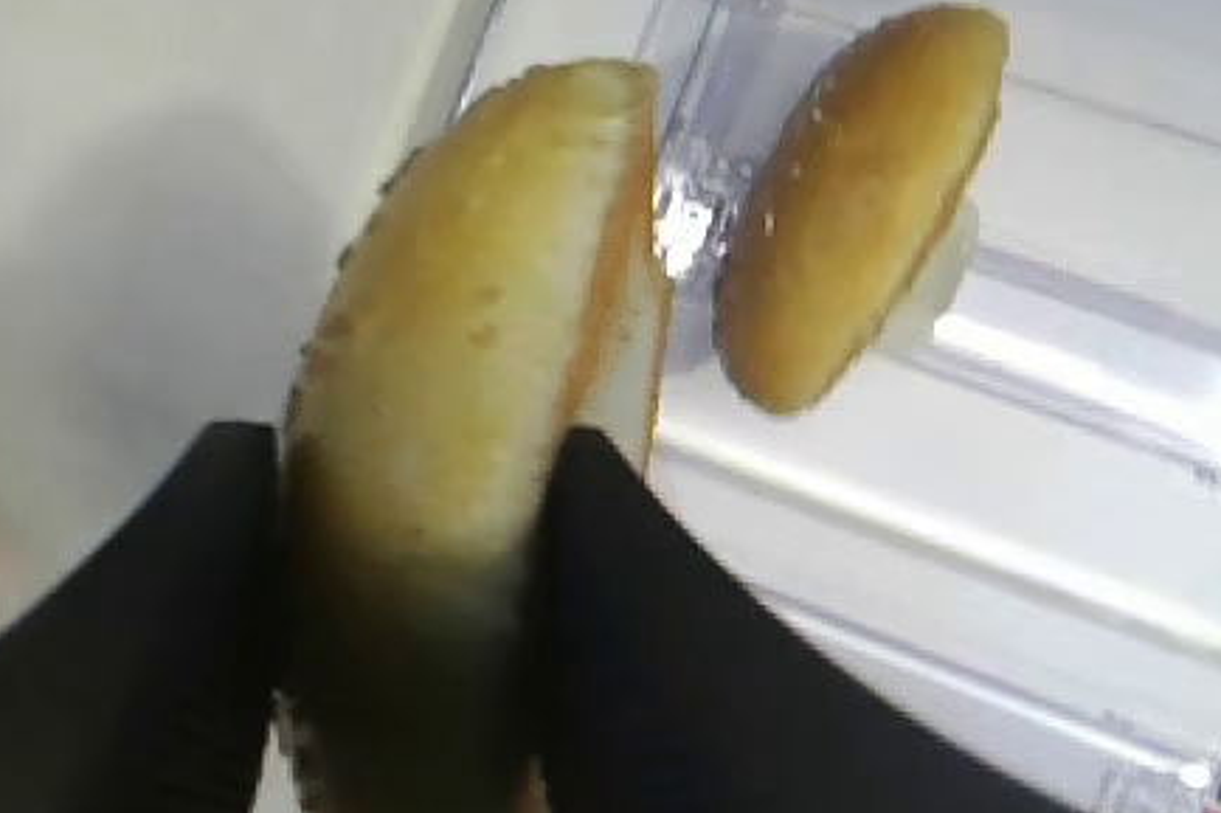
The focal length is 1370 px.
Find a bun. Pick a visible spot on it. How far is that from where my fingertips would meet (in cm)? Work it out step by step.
Where the fingertips would meet: pixel (419, 498), depth ≈ 12.2 cm
Bun: pixel (856, 195), depth ≈ 25.8 cm
Forward = object depth − fingertip depth = 25.8 − 12.2 = 13.6 cm
Right of the fingertips ≈ 8.1 cm
Down from the fingertips ≈ -2.9 cm
Straight-line distance = √(forward² + right² + down²) = √(13.6² + 8.1² + (-2.9)²) = 16.1 cm
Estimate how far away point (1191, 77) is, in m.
0.333
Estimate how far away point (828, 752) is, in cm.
7.0
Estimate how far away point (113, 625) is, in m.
0.082
